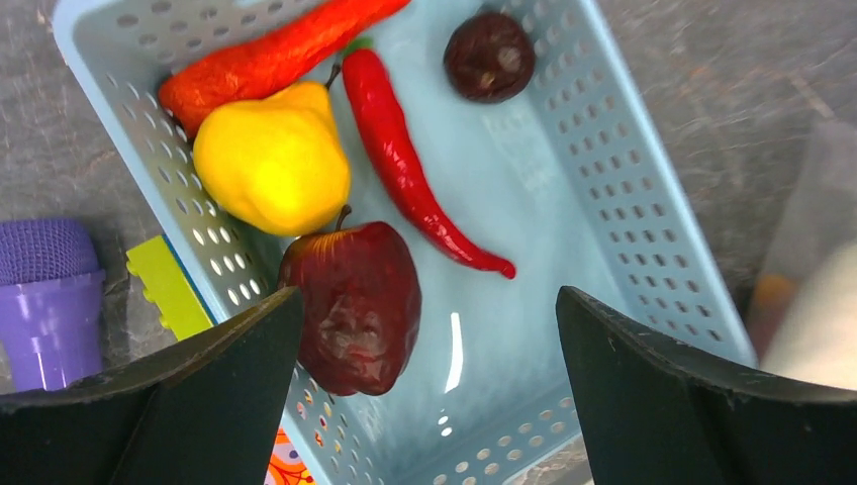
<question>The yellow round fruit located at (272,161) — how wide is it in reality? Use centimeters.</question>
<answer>That'd be about 6.5 cm.</answer>
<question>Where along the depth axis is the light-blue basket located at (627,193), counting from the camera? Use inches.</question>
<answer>It's roughly 9.3 in from the lens.</answer>
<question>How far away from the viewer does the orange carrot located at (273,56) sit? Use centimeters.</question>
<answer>Maybe 22.3 cm.</answer>
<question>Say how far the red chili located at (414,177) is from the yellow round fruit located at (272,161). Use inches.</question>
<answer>Around 3.1 in.</answer>
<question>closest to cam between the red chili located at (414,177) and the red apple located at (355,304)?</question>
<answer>The red apple is in front.</answer>
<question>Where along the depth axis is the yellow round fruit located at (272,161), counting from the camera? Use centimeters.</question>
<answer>18.9 cm, roughly.</answer>
